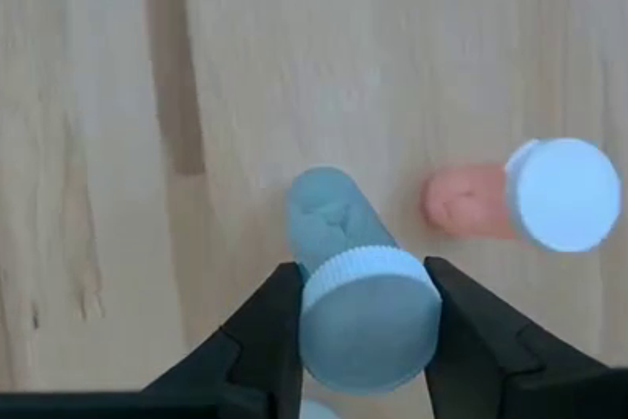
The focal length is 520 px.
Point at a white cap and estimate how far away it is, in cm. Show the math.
Pixel: (563, 176)
Edges: (507, 195), (620, 195)
Span in the image = 620 - 507 = 113 px
True span ≈ 2.7 cm
Distance = focal length * true span / span in the image = 520 * 2.7 / 113 = 12.4 cm
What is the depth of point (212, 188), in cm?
16.7
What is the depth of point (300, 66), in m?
0.172
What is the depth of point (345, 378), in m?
0.088
